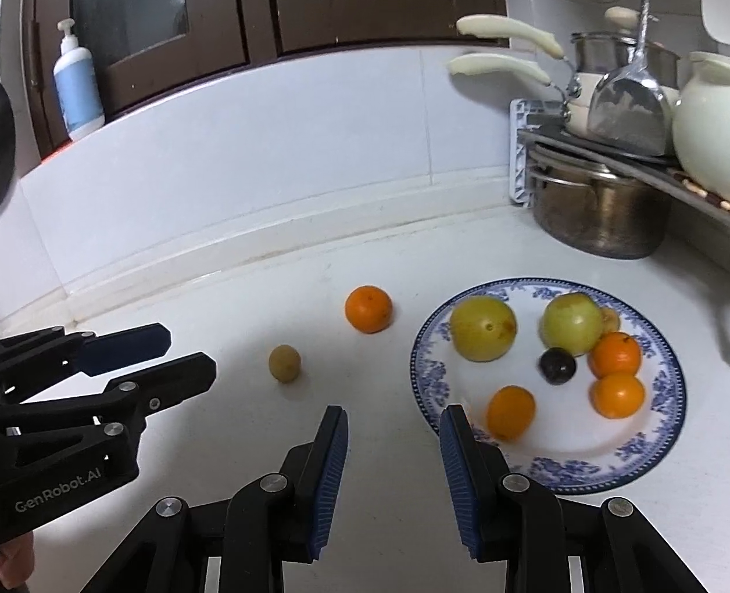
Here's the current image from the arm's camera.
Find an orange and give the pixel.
<368, 309>
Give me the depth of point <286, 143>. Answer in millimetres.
approximately 406 mm
